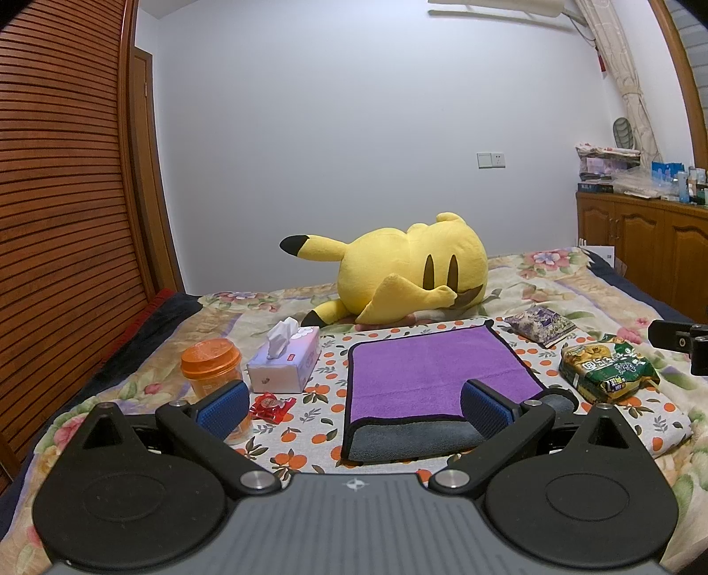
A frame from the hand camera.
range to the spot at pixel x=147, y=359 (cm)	64.0
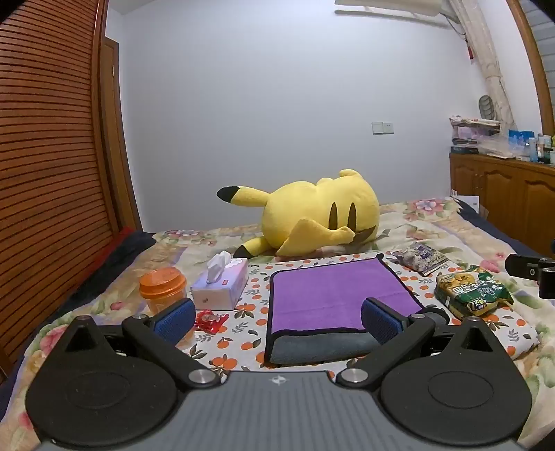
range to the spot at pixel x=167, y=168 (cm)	178.0
